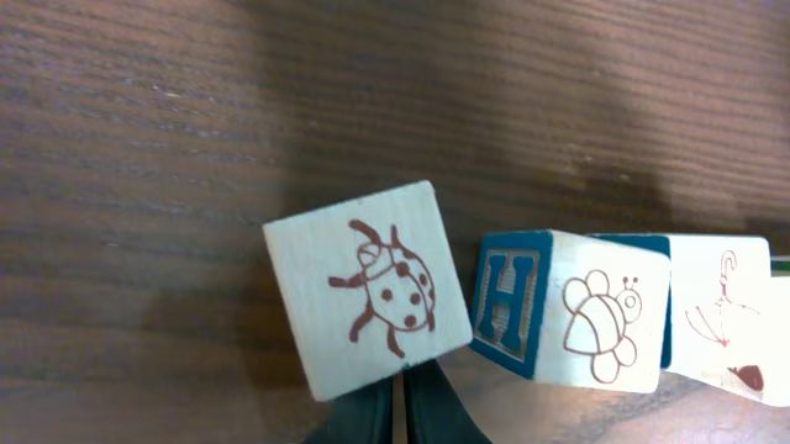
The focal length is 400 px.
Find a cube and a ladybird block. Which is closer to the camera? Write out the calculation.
Cube: pixel (720, 263), depth ≈ 8.9 cm
Ladybird block: pixel (361, 252), depth ≈ 6.8 cm
Compare the depths: 6.8 < 8.9
Closer to the camera: ladybird block
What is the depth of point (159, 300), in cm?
8.5
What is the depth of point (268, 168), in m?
0.092
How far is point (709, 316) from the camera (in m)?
0.088
